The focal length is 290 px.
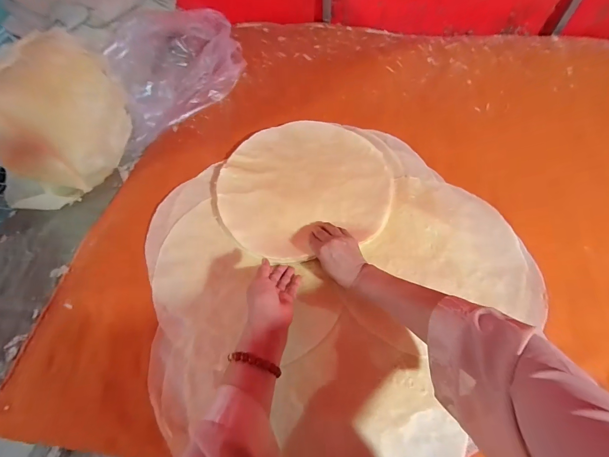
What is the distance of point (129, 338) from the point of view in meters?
0.519

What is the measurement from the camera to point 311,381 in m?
0.473

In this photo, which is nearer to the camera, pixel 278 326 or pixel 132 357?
pixel 278 326

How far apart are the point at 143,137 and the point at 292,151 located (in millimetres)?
401

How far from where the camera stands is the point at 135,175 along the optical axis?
2.339 feet

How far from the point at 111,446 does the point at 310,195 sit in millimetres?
546

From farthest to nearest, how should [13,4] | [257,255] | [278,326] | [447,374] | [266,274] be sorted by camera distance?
1. [13,4]
2. [257,255]
3. [266,274]
4. [278,326]
5. [447,374]

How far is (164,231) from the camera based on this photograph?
61.6 cm

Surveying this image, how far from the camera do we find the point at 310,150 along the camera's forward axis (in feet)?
2.262

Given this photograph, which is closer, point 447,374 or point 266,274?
point 447,374

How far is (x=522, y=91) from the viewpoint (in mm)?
797

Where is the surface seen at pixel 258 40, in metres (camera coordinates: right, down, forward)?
(-0.153, -0.626, 0.961)

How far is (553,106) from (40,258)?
128.9 centimetres

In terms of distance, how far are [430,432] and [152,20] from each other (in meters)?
1.192

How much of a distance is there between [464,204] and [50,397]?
2.775ft

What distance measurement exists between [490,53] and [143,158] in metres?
1.042

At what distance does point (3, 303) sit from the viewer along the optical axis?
0.578 m

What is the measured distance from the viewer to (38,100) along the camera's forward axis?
63.9 centimetres

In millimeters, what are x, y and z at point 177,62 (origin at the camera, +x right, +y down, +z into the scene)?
(-394, -513, 893)

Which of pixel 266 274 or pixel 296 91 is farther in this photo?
pixel 296 91

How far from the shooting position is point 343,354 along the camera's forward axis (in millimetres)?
492

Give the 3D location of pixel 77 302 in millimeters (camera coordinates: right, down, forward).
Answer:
(-441, 144, 562)

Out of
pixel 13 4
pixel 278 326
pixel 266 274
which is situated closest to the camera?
pixel 278 326
